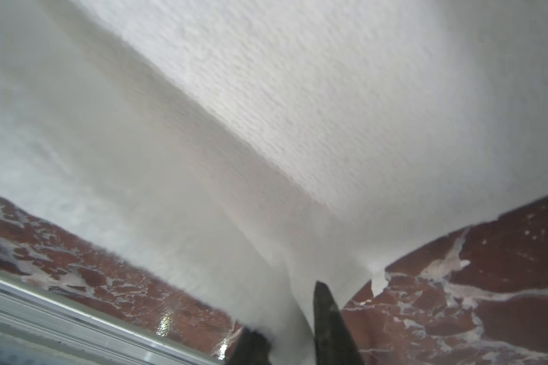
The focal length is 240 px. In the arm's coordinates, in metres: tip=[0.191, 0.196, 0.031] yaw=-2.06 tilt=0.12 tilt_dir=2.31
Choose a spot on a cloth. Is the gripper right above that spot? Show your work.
Cloth: pixel (258, 110)
Where the gripper would land: (290, 248)
Offset right in the image ≈ -0.010 m
Offset up in the image ≈ 0.065 m
Image right, in the arm's axes = (cos(yaw), sin(yaw)) = (cos(-2.06), sin(-2.06)) = (-0.470, -0.883)
Image up, in the arm's axes = (-sin(yaw), cos(yaw)) = (0.883, -0.470)
Move = offset right · image right + offset up · image up = -0.010 · (-0.470, -0.883) + 0.065 · (0.883, -0.470) = (0.062, -0.022) m
New position = tip + move = (0.191, 0.196) + (0.062, -0.022) = (0.253, 0.174) m
Distance to move = √(0.062² + (-0.022)²) = 0.066 m
Lined up (within 0.02 m)? 0.066 ≥ 0.02, so no
